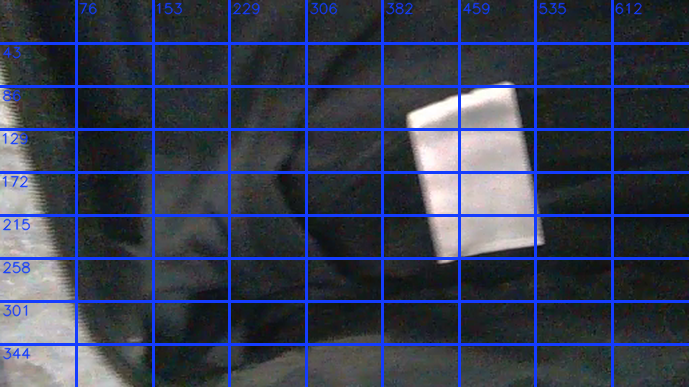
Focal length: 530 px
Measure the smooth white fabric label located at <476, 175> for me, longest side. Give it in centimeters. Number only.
4.7

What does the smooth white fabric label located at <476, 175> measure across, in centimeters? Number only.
3.2

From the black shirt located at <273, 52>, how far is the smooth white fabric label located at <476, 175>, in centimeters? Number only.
8.8

